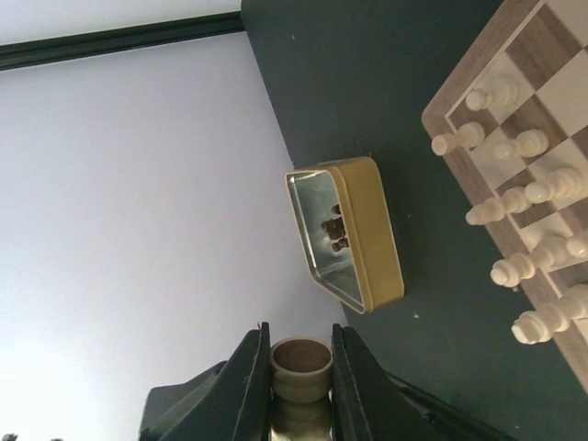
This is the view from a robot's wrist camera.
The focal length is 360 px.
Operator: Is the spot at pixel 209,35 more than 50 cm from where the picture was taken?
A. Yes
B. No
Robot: A. Yes
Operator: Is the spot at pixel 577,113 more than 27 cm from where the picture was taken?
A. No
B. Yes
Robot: A. No
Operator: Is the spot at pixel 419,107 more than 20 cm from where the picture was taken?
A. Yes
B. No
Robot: A. Yes
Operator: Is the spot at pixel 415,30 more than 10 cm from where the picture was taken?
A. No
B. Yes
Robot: B. Yes
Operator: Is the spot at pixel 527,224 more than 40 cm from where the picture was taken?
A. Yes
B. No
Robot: B. No
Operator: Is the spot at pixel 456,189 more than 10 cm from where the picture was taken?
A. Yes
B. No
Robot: A. Yes
